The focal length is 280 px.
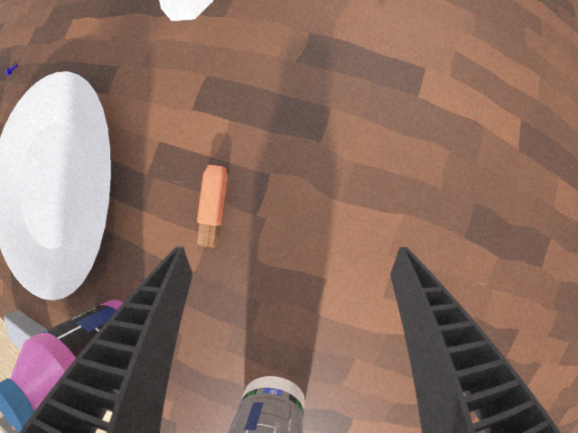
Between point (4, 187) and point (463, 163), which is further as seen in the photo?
point (4, 187)

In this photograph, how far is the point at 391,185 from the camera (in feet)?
0.57

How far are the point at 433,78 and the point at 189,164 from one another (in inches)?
7.31

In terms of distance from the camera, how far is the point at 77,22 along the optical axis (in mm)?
193

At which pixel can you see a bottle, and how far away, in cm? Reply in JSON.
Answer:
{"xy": [48, 362], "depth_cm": 10.3}

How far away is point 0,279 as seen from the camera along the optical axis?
220 mm

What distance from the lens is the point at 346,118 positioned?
0.17 meters

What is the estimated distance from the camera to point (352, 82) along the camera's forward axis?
0.17 metres

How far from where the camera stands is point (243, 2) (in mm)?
177

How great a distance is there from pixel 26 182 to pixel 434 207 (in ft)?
1.22

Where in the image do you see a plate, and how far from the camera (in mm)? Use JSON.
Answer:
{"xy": [54, 185], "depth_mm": 197}

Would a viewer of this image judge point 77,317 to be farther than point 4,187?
No

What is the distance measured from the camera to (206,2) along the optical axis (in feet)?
0.57

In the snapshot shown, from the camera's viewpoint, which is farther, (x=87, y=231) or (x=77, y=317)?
(x=87, y=231)

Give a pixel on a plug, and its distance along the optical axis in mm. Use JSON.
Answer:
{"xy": [211, 205], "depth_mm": 173}

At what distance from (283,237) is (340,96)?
0.335 feet

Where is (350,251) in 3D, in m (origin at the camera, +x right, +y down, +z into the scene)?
(0.040, 0.023, 0.179)

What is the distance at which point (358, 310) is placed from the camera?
181mm

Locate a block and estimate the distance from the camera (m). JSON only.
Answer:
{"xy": [21, 327], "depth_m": 0.190}

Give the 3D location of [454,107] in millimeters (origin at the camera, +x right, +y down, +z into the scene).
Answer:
(118, -78, 167)
